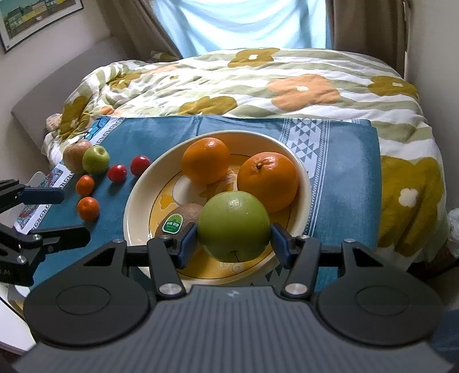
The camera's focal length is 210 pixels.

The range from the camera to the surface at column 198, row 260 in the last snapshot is 19.5 centimeters.
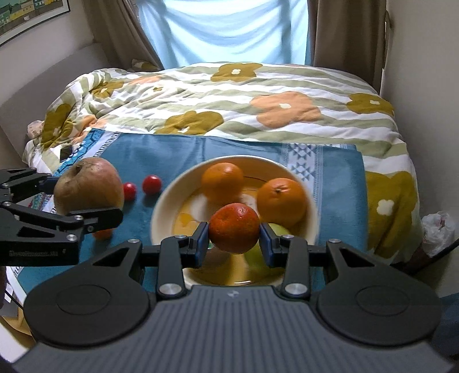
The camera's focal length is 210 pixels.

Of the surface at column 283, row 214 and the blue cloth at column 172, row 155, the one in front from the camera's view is the surface at column 283, row 214.
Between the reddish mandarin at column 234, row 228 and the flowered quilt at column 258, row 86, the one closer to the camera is the reddish mandarin.
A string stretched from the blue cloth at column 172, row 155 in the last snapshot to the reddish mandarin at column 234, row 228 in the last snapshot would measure 30.0 centimeters.
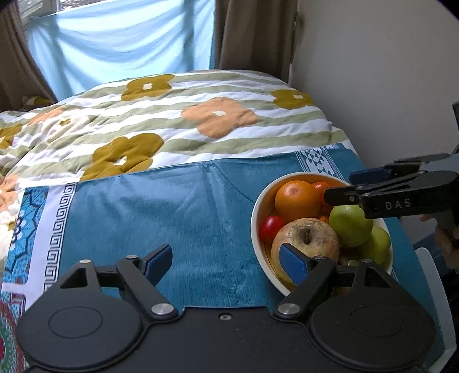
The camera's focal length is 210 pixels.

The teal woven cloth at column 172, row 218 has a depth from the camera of 27.6 centimeters.
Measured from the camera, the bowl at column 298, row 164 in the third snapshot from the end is 21.1 centimeters away.
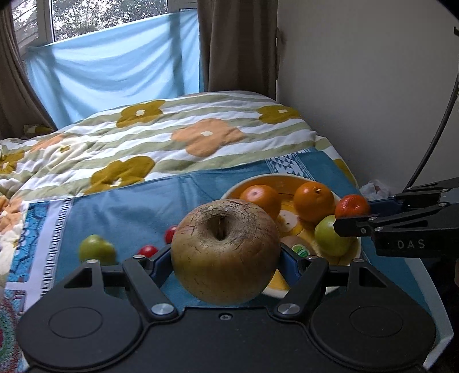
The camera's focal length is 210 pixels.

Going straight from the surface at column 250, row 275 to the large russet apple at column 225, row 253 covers 1.8 centimeters.
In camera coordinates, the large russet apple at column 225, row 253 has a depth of 10.8 centimeters.
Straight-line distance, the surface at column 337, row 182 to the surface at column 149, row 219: 33.7 centimeters.
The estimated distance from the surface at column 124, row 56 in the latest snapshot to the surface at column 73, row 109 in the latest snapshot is 55.1 centimeters.
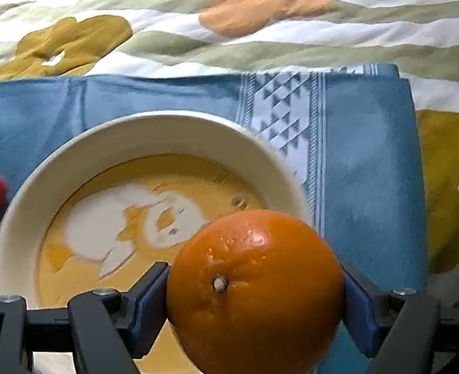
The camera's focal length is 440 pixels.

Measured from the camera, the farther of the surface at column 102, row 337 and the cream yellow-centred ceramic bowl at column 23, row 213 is the cream yellow-centred ceramic bowl at column 23, row 213.
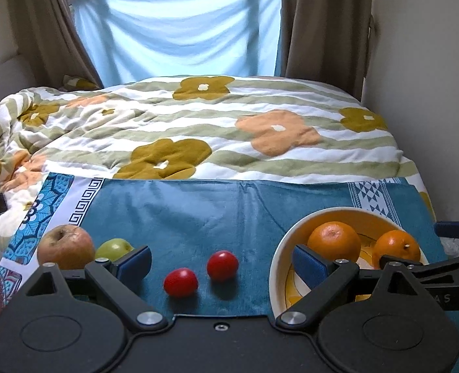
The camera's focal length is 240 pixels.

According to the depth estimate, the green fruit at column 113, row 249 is 22.2 centimeters from the camera.
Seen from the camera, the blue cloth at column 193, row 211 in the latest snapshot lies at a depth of 32.0 centimeters.
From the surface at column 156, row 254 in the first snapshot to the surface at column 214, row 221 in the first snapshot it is 5.0 centimeters.
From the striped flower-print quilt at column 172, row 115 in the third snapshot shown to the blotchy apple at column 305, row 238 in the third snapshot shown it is 73.2 centimeters.
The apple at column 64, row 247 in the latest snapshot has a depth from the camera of 20.4 centimeters.
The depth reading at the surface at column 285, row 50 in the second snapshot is 131.9 centimeters.
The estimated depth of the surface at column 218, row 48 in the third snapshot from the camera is 114.6 centimeters.
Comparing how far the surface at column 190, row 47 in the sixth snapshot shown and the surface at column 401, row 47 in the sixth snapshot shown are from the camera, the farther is the surface at column 190, row 47 in the sixth snapshot shown.
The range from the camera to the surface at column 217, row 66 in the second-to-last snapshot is 69.4 centimeters.
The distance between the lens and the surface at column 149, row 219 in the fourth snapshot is 31.6 centimeters.
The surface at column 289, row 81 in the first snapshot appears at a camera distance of 78.2 centimeters.
